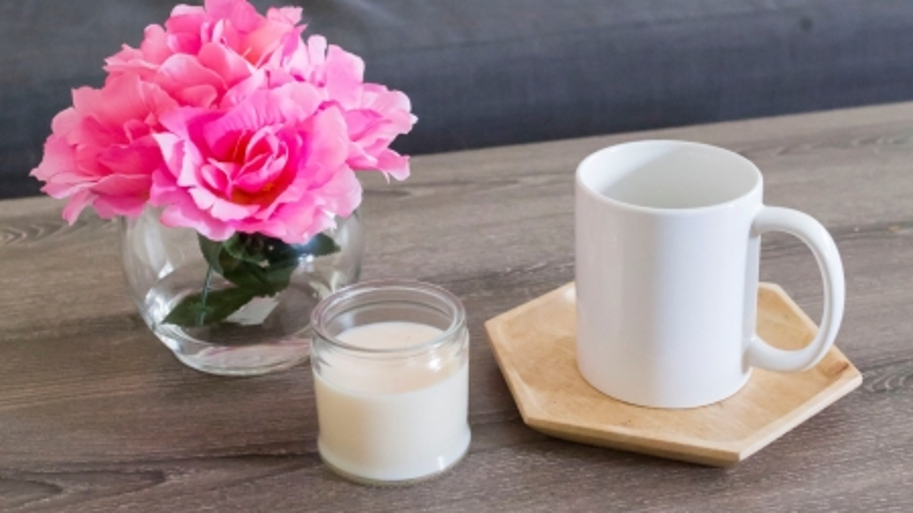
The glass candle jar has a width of 7 cm.
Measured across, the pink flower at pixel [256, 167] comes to 8 cm.
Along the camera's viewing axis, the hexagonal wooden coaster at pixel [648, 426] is 67 cm out.
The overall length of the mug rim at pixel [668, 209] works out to 8 cm.
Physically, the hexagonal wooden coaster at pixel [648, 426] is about 16 cm in length.
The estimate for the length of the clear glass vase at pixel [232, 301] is 11 cm.
